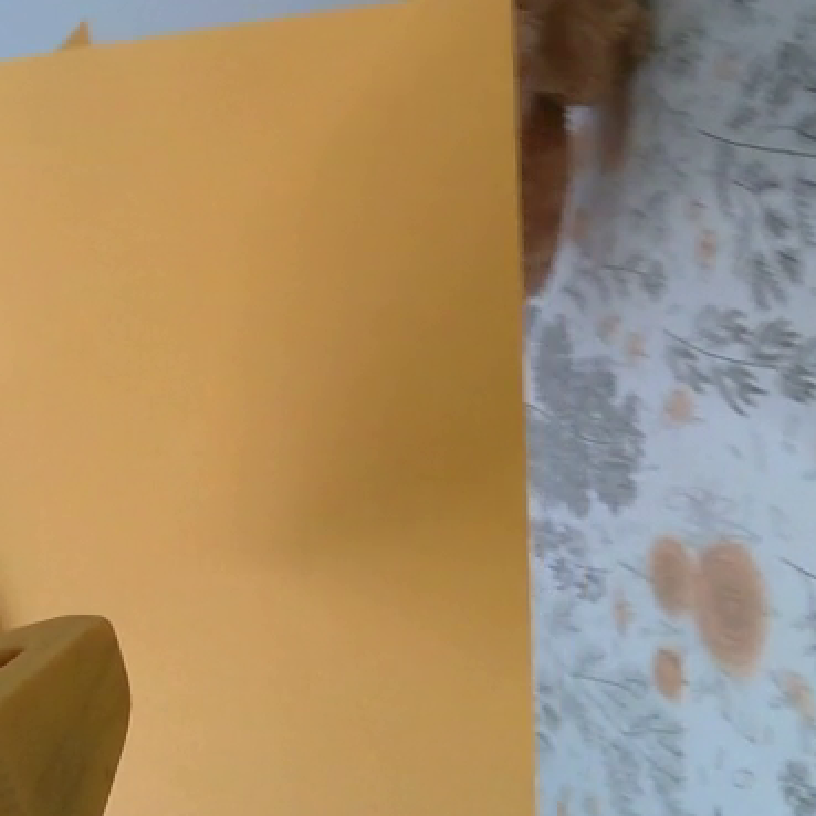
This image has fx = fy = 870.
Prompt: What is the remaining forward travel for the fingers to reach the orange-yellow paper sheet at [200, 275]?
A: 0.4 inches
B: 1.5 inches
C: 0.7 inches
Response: B

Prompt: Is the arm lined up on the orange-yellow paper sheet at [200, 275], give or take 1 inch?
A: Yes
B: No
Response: B

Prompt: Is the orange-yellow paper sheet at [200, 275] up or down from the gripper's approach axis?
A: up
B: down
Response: A

